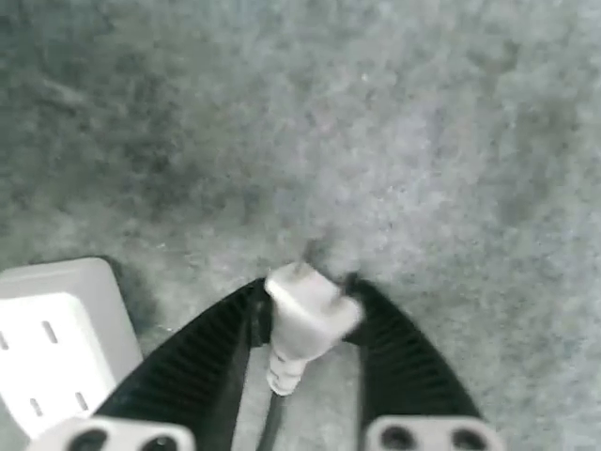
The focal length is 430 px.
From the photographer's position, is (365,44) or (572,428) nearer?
(365,44)

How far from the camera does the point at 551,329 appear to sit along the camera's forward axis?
13.7cm

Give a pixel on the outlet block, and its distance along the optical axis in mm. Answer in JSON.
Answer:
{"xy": [56, 349], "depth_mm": 106}

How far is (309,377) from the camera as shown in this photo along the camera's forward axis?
5.53 inches

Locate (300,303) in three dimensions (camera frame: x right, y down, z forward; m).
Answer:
(0.001, 0.021, 0.108)

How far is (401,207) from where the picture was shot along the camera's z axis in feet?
0.39

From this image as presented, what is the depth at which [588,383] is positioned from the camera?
0.15m

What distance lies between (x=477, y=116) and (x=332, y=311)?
6.1 centimetres

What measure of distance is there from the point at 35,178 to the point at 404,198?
0.10 metres

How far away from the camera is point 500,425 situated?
0.504ft

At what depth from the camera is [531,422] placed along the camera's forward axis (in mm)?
152

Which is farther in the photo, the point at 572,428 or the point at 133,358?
the point at 572,428

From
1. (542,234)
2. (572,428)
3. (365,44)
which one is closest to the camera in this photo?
(365,44)

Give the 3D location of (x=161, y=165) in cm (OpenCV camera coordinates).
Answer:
(-3.5, -1.4, 11.0)

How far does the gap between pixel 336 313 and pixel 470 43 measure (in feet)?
0.24

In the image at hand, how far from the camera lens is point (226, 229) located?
0.12m

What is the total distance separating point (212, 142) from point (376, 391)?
0.07 meters

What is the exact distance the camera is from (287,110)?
10.6 cm
